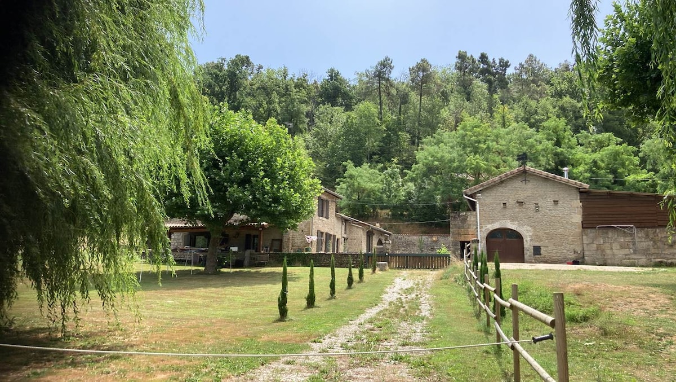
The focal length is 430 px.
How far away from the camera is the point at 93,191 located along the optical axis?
5672 mm

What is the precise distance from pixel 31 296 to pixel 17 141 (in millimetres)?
5783

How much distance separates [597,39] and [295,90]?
5495 cm

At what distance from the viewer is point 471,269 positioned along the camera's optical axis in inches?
575

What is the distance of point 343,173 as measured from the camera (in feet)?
168

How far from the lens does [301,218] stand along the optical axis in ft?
70.7

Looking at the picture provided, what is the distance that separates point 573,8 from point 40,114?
5.98 m

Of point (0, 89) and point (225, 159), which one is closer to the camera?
point (0, 89)

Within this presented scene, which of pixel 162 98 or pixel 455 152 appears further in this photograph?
pixel 455 152

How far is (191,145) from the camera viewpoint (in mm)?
7906

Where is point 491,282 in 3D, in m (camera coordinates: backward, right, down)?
(-13.55, 4.86, 2.91)

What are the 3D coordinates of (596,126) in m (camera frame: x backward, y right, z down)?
(-48.56, 29.36, -7.28)

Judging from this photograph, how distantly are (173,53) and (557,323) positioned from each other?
680 centimetres

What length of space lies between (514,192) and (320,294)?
17426mm

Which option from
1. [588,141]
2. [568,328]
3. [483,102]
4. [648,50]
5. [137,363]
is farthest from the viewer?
[483,102]

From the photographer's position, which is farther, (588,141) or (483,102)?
(483,102)

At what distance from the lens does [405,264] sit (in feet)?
83.7

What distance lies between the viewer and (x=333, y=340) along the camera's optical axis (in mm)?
7848

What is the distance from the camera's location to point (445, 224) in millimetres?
44281

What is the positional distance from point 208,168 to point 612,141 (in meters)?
36.7

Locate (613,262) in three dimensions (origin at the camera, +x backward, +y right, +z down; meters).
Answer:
(-24.81, 15.95, 4.15)

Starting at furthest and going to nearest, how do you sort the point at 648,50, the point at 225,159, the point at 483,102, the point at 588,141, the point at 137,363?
1. the point at 483,102
2. the point at 588,141
3. the point at 225,159
4. the point at 648,50
5. the point at 137,363

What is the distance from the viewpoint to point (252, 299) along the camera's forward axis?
13984mm
